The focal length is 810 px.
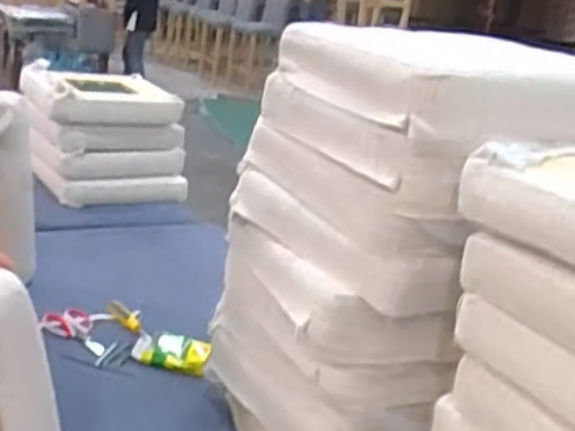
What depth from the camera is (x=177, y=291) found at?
2.133 meters

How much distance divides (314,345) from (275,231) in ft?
0.751

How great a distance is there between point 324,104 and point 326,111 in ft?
0.051

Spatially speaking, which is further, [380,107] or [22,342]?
[380,107]

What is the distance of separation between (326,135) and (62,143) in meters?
1.609

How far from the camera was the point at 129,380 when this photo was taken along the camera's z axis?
5.357 feet

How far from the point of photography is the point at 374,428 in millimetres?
1273

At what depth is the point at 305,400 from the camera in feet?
4.352

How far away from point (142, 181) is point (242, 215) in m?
1.488

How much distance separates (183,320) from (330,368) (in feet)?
3.113

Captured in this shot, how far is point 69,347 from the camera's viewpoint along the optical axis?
1.749 metres

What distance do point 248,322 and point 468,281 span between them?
55.4cm

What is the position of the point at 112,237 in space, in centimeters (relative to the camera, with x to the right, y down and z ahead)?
(-46.4, 5.8, 212.7)

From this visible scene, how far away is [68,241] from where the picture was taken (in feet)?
6.895

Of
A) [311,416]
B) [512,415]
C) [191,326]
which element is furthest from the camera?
[191,326]

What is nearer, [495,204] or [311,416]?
[495,204]

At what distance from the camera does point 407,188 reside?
3.671 feet

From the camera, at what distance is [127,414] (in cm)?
151.2

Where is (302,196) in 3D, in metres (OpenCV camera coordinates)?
(0.022, -0.030, 1.309)

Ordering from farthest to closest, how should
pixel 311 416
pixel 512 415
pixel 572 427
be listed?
pixel 311 416
pixel 512 415
pixel 572 427

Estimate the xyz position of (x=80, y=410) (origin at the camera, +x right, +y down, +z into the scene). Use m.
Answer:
(-0.390, 0.368, 1.495)

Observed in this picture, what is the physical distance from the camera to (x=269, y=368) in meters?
1.447

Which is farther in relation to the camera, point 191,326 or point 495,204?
point 191,326
